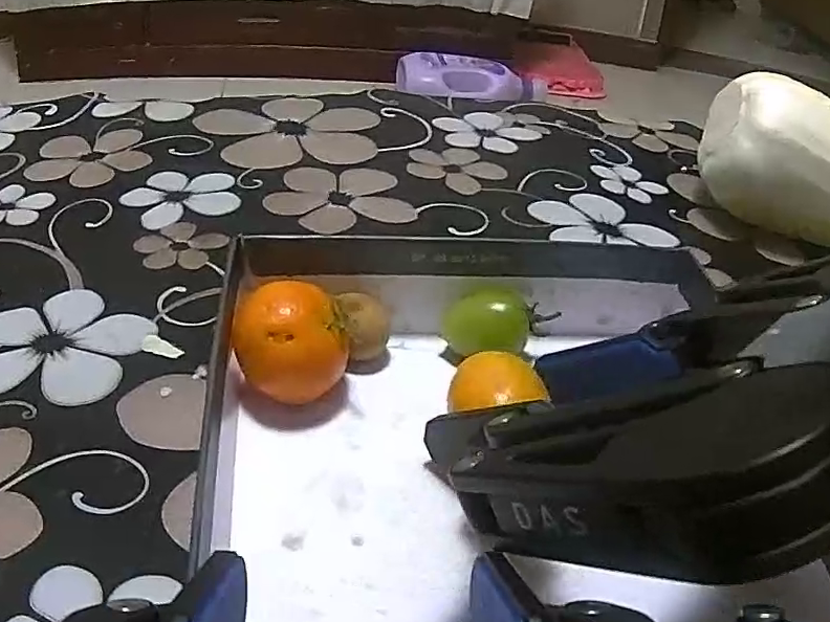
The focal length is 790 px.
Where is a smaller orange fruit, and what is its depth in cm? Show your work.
Location: (493, 376)
Endpoints: (451, 385), (536, 372)
Size in pixels = √((536 - 451)² + (385 - 372)²) = 86 px
Physical size ≈ 2.7 cm
Distance = focal length · physical size / size in pixels = 790 · 2.7 / 86 = 24.8 cm
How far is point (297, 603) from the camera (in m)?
0.21
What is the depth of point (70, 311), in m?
0.30
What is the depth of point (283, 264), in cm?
27.3
